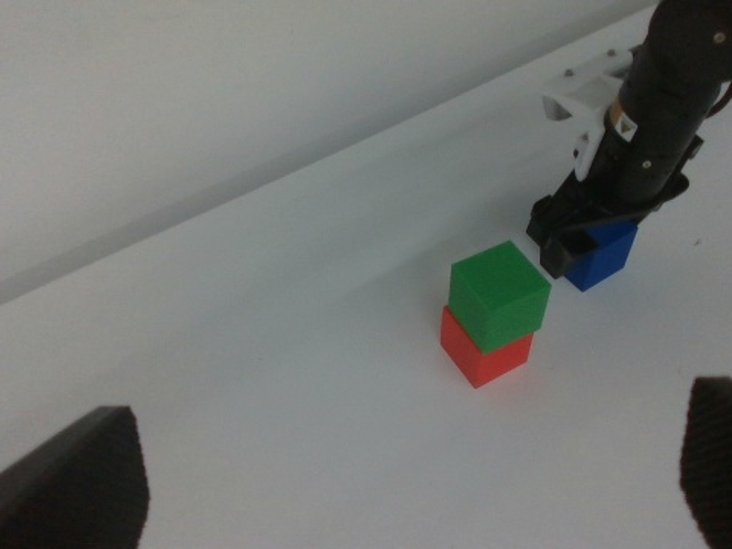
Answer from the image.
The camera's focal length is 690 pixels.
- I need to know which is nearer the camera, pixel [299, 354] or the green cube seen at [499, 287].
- the green cube seen at [499, 287]
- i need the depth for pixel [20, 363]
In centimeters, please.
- around 56.3 cm
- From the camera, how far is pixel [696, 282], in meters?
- around 0.569 m
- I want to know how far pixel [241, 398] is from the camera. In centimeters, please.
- around 52.8 cm
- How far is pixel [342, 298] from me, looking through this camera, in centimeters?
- around 58.6 cm
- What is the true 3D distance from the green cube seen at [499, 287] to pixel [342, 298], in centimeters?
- around 17.0 cm
